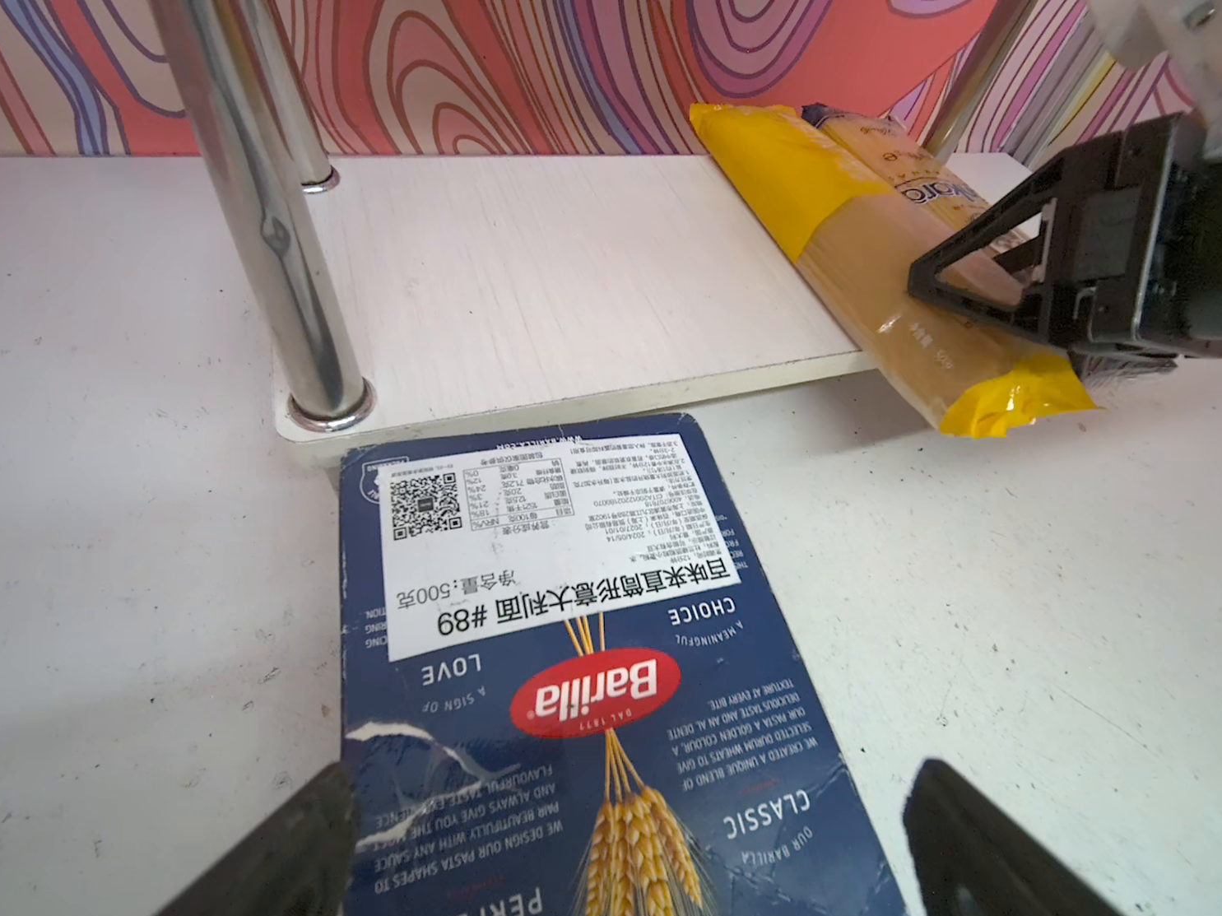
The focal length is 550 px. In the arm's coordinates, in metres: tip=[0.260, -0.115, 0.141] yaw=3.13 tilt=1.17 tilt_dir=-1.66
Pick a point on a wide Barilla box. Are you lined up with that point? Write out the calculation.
Wide Barilla box: at (586, 685)
Going straight down, the gripper lands at: (585, 853)
Offset right in the image ~ -0.001 m
Offset up in the image ~ 0.039 m
Image right, in the arm's axes = (cos(yaw), sin(yaw)) = (cos(3.13), sin(3.13)) = (-1.000, 0.012)
Image up, in the arm's axes = (-sin(yaw), cos(yaw)) = (-0.012, -1.000)
Move = offset right * image right + offset up * image up = -0.001 * (-1.000, 0.012) + 0.039 * (-0.012, -1.000) = (0.001, -0.039) m
Goal = tip + move = (0.260, -0.115) + (0.001, -0.039) = (0.261, -0.154) m
Length of the move = sqrt(0.001**2 + (-0.039)**2) = 0.039 m
Lined up (within 0.02 m)? 0.039 >= 0.02, so no
